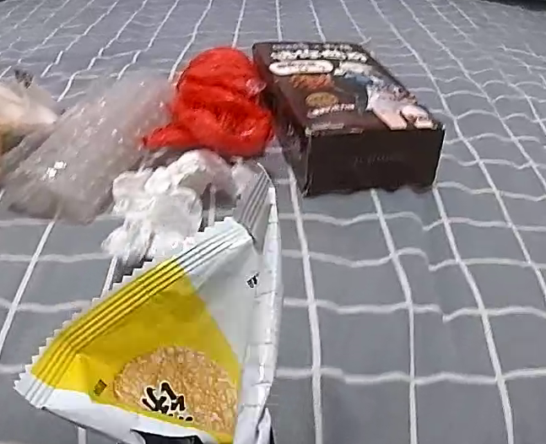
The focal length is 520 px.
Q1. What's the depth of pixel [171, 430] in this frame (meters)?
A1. 0.111 m

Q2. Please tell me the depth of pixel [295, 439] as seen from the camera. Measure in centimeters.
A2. 19.5 cm

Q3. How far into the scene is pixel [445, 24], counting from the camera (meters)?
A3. 0.692 m

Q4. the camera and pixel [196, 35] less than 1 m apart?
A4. yes

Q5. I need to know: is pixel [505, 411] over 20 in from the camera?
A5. no

